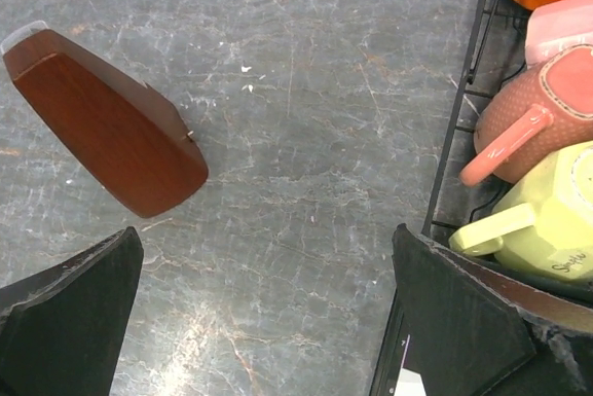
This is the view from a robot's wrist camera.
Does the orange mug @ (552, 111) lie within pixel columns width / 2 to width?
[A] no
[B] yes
[B] yes
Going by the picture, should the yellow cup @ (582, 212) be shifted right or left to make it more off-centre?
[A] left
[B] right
[B] right
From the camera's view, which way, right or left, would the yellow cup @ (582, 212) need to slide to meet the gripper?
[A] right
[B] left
[B] left
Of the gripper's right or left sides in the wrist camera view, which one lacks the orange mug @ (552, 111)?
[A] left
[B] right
[A] left
